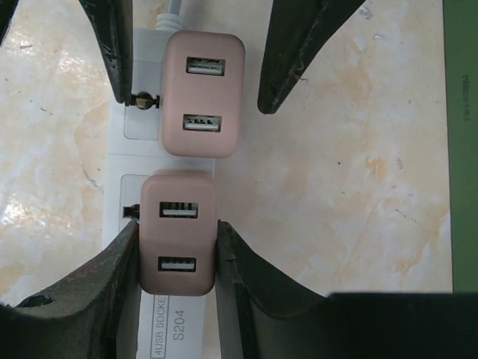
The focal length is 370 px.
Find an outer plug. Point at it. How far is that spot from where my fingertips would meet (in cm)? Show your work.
Where the fingertips would meet: at (182, 228), depth ≈ 14.9 cm
Outer plug: at (177, 235), depth ≈ 12.0 cm
Ahead = object depth - fingertip depth = 12.0 - 14.9 = -2.9 cm
Right of the fingertips ≈ -0.1 cm
Down from the fingertips ≈ -0.2 cm
Total distance = √(ahead² + right² + down²) = √((-2.9)² + (-0.1)² + (-0.2)²) = 2.9 cm
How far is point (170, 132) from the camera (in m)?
0.118
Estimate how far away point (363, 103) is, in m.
0.204
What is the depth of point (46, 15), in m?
0.183
